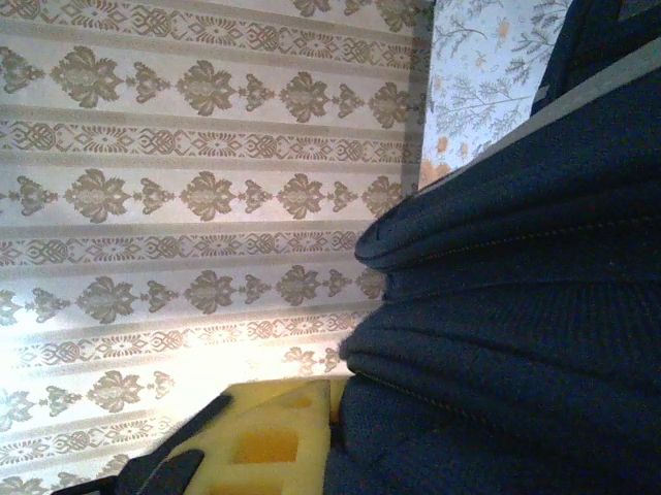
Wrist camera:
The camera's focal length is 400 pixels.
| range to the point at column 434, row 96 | 21.4 inches |
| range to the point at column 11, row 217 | 19.0 inches |
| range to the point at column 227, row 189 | 22.3 inches |
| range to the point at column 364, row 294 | 27.2 inches |
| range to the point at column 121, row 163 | 20.1 inches |
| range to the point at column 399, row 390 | 3.0 inches |
